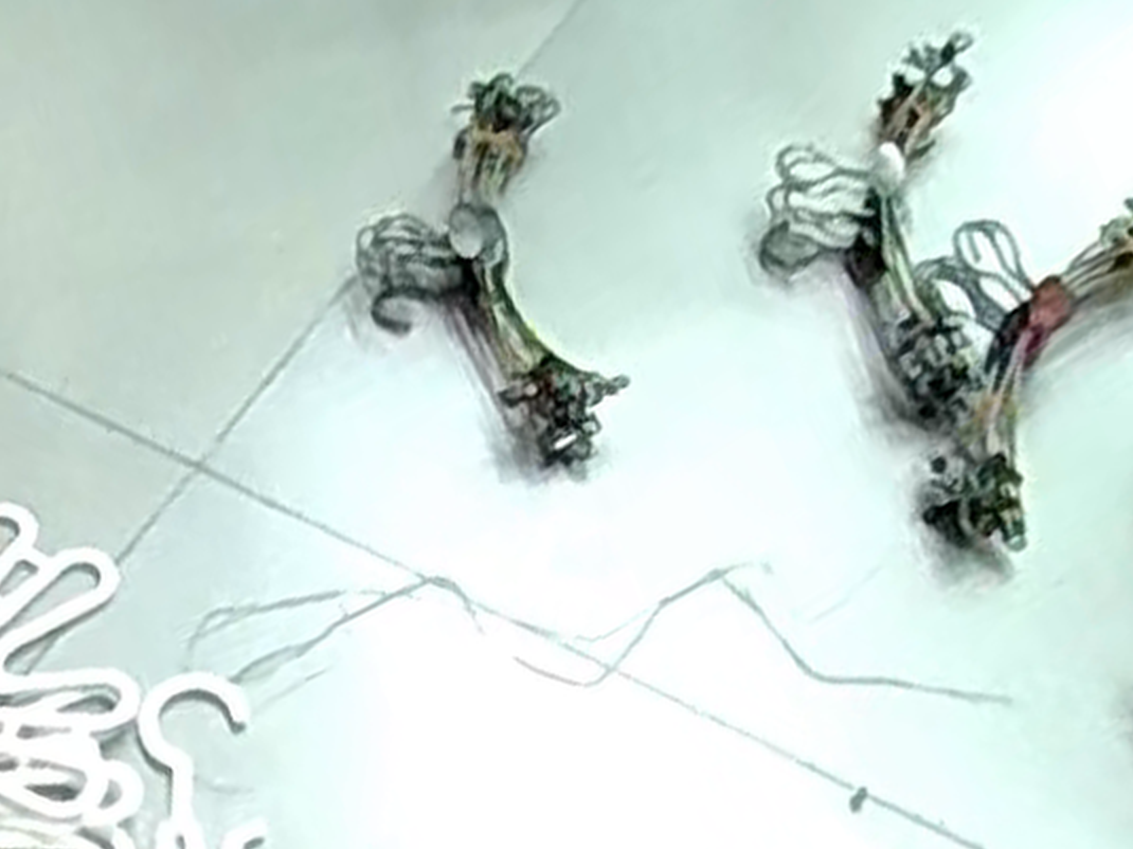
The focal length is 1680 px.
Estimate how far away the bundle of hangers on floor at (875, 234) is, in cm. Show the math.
Edge pixels: (920, 43), (932, 430)
True size ≈ 25.5 cm
Size in the image = √((932 − 920)² + (430 − 43)²) = 387 px
Distance = focal length × true size ÷ size in the image = 1680 × 25.5 ÷ 387 = 110.7 cm
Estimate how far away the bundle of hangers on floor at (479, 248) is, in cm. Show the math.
Edge pixels: (472, 80), (568, 468)
True size ≈ 25.6 cm
Size in the image = √((568 − 472)² + (468 − 80)²) = 400 px
Distance = focal length × true size ÷ size in the image = 1680 × 25.6 ÷ 400 = 107.5 cm
